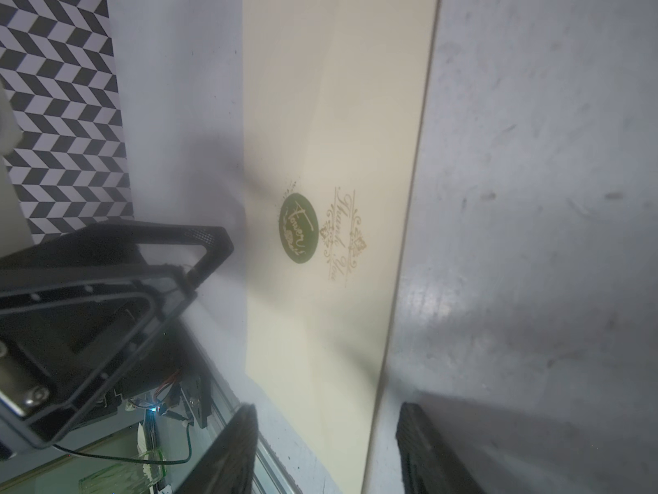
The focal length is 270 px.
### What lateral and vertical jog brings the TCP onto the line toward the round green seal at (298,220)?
0.8 cm left, then 4.6 cm up

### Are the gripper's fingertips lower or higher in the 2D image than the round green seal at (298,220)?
lower

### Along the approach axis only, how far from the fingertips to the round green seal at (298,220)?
about 5.8 cm

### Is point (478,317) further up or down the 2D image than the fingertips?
up

